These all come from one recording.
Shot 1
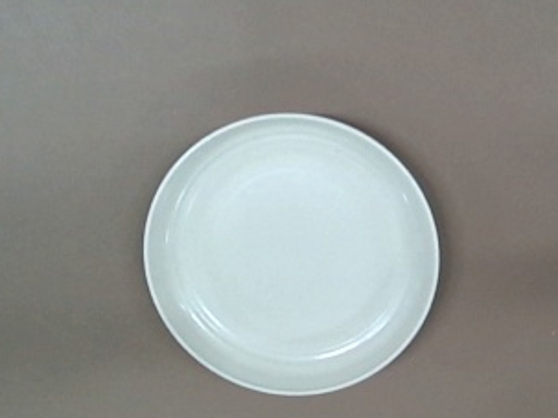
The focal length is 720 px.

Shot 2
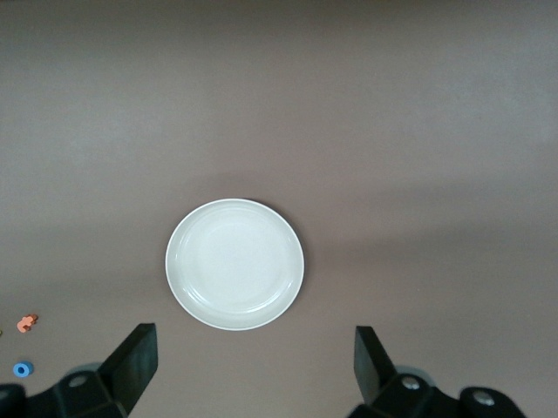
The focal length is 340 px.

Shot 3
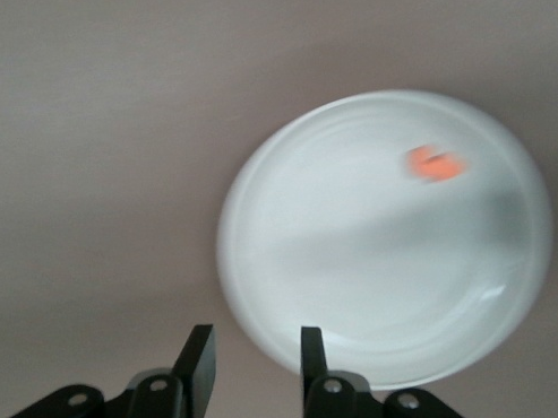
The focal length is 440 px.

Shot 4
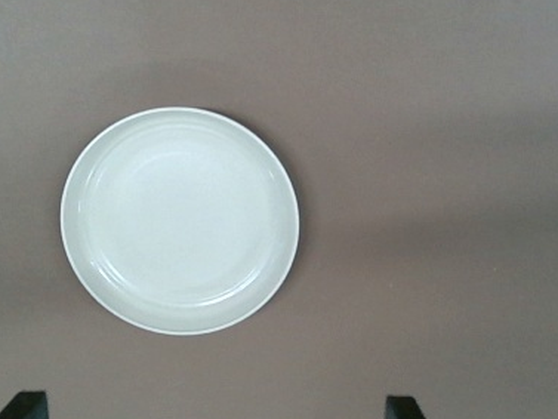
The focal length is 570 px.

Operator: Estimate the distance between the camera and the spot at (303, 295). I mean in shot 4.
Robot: The scene depth at the spot at (303, 295) is 52.0cm.
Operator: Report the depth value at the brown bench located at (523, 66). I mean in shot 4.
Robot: Seen from the camera, the brown bench located at (523, 66) lies at a depth of 47.0cm.
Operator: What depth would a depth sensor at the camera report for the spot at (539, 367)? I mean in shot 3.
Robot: The spot at (539, 367) has a depth from the camera of 31.5cm.
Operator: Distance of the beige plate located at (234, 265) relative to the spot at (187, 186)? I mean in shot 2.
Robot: Measured point to point, the spot at (187, 186) and the beige plate located at (234, 265) are 13.6cm apart.
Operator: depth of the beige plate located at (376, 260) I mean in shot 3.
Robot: Measured from the camera, the beige plate located at (376, 260) is 29.5cm away.
